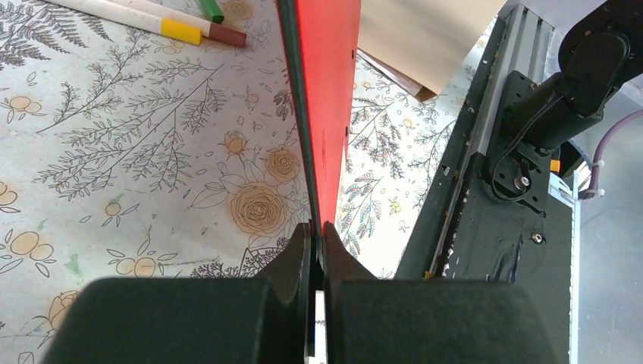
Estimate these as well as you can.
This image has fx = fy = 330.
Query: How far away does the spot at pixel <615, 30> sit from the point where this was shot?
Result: That's 25.2 cm.
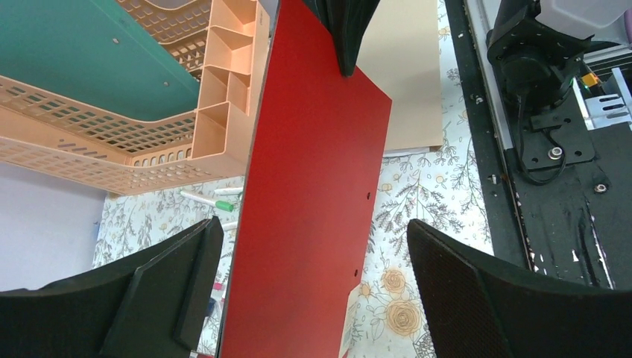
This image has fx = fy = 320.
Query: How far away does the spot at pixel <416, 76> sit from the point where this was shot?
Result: That's 43.7 cm.
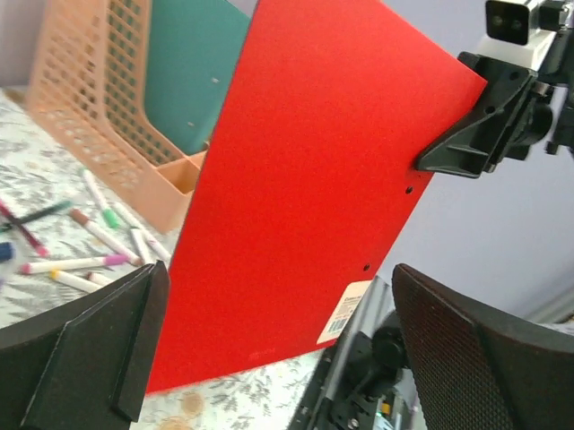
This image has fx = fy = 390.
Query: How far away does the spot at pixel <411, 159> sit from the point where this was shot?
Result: That's 32.8 cm.
